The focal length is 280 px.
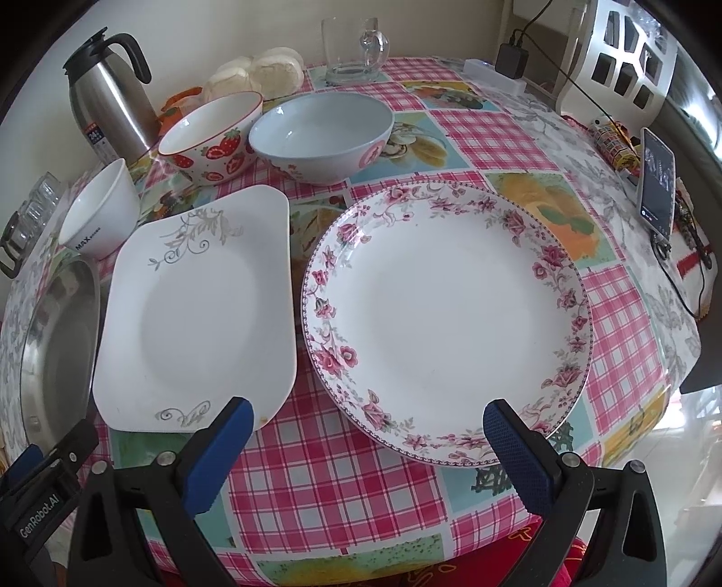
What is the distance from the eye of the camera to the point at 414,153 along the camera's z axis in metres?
0.23

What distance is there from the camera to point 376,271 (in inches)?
6.90

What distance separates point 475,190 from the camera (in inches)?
6.82

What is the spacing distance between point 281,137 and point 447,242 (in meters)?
0.17

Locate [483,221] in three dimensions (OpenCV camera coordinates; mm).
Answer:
(87, -72, 182)

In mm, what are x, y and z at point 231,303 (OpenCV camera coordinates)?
(-90, -10, 170)

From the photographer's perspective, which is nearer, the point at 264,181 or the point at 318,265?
the point at 318,265

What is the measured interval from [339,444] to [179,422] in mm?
96

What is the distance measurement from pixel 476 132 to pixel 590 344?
25.6cm

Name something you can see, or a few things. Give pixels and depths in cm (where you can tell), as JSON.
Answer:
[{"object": "floral plate", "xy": [446, 316], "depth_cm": 16.5}, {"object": "phone", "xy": [656, 180]}]

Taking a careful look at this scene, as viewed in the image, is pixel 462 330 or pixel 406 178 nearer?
pixel 462 330

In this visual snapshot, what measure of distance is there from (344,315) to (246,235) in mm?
95

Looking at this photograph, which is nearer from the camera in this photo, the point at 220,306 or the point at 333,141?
the point at 220,306

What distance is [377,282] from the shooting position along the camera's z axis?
173 mm

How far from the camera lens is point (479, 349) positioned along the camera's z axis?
0.513ft

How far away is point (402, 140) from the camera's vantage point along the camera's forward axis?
0.24m

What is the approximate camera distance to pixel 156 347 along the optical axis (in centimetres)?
16.0

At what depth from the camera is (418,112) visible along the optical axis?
0.851 feet
